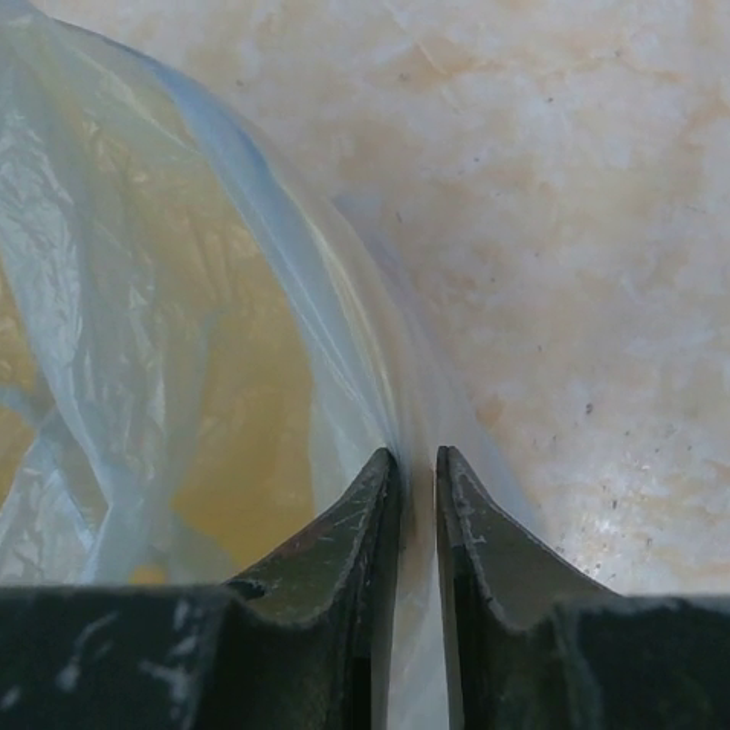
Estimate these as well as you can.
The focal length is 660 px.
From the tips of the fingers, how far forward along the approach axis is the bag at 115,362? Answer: 2.6 centimetres
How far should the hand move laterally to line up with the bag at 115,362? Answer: 7.6 centimetres left
